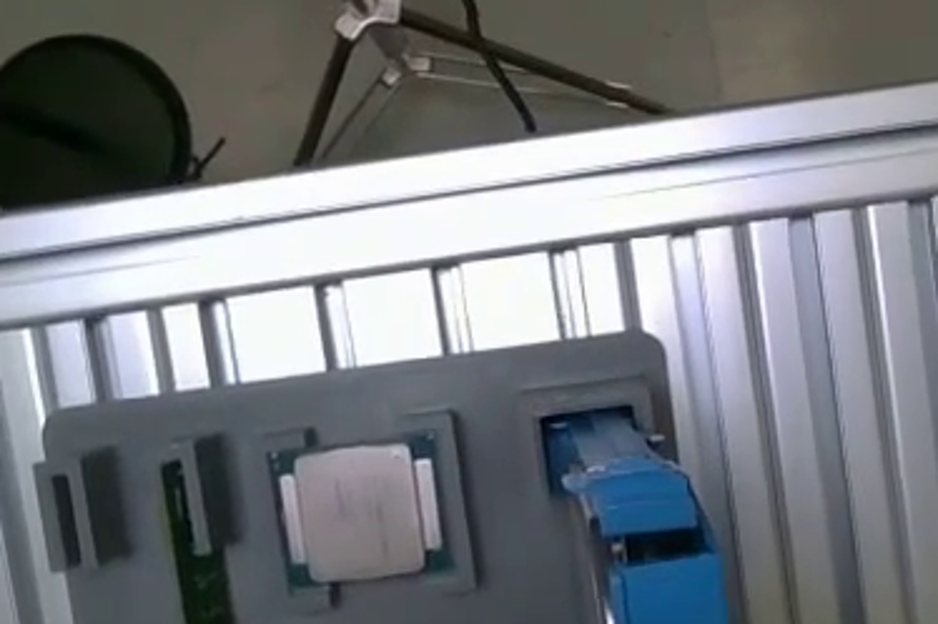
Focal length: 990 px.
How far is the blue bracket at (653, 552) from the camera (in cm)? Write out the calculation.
Real size ≈ 2.0 cm
Edge pixels: (610, 568), (709, 532)
Size in the image = √((709 − 610)² + (568 − 532)²) = 105 px
Distance from the camera = focal length × real size ÷ size in the image = 990 × 2.0 ÷ 105 = 18.9 cm
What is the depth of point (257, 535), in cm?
32.3
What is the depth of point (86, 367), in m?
0.33
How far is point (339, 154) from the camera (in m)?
1.07
